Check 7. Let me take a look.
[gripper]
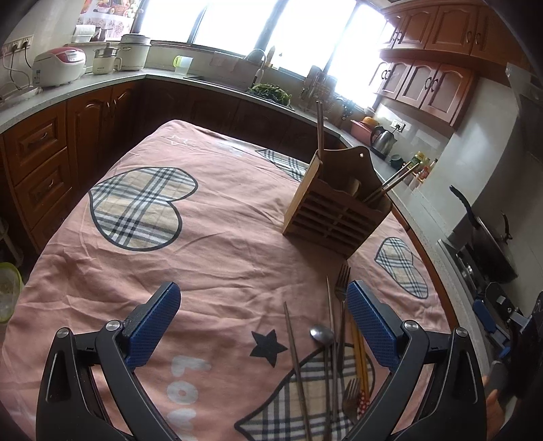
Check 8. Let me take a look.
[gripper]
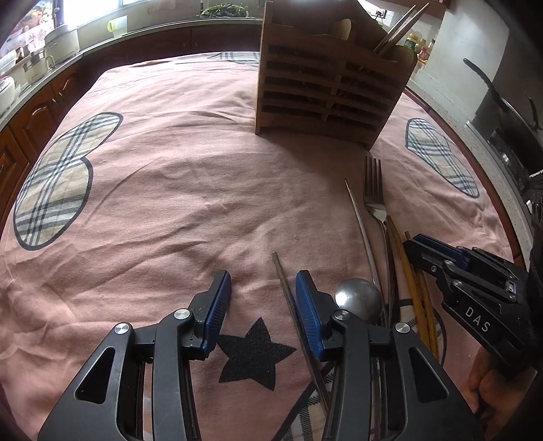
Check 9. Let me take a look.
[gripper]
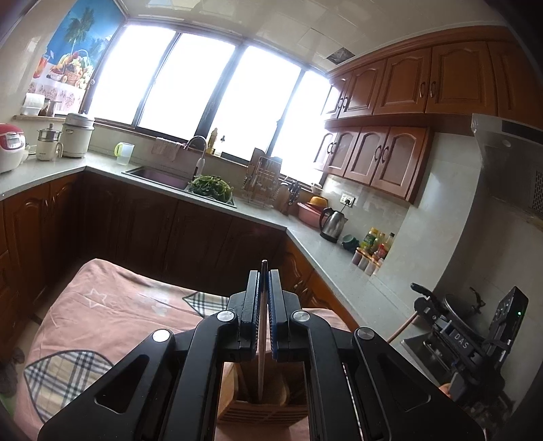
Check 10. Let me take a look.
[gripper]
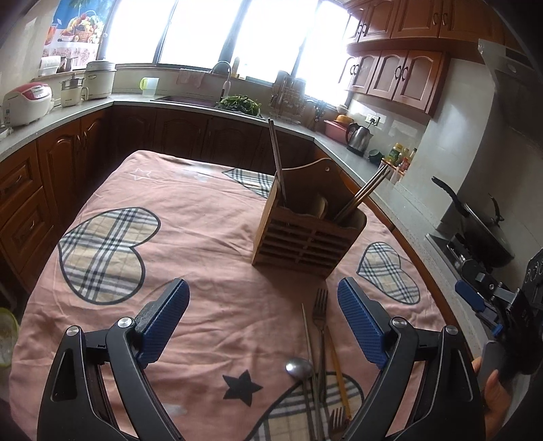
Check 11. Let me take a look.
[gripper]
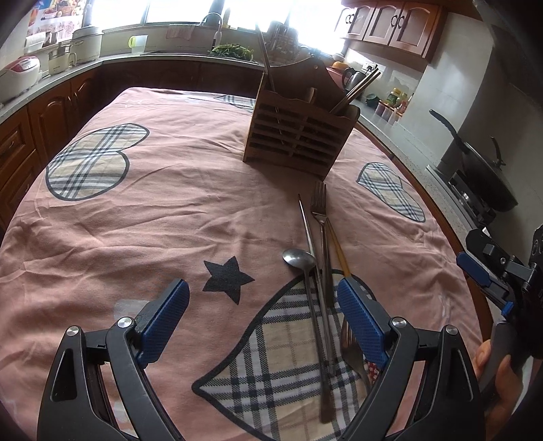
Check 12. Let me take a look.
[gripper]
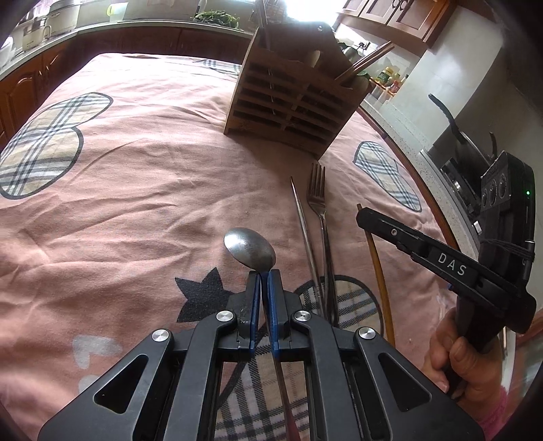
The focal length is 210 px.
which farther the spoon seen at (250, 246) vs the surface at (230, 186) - The surface at (230, 186).
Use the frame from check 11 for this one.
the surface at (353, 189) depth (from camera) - 34.5 centimetres.
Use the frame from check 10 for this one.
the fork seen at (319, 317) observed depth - 28.2 centimetres.
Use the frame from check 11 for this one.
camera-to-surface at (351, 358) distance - 15.1 centimetres.
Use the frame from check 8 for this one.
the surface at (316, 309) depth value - 8.2 centimetres.
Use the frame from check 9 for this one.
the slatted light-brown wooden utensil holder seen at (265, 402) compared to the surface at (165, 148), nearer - The slatted light-brown wooden utensil holder seen at (265, 402).
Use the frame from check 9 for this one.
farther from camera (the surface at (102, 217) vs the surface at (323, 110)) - The surface at (323, 110).
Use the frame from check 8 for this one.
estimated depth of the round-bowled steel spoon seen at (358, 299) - 12.0 centimetres.
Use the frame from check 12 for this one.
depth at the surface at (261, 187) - 20.4 centimetres.
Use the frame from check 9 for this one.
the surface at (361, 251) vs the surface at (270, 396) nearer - The surface at (270, 396).
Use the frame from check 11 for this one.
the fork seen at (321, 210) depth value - 27.5 centimetres.
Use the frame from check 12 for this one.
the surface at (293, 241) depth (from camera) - 18.0 centimetres.
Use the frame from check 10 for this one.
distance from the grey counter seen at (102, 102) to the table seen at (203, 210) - 129.1 centimetres.
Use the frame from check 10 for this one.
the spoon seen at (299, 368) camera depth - 20.7 centimetres.
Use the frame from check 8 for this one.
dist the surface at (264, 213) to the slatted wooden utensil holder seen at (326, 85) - 13.0 centimetres.
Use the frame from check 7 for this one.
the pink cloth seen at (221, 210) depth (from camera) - 33.3 centimetres.
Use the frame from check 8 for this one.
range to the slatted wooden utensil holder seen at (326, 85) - 15.3 centimetres.
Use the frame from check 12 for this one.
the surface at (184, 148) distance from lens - 19.3 centimetres.
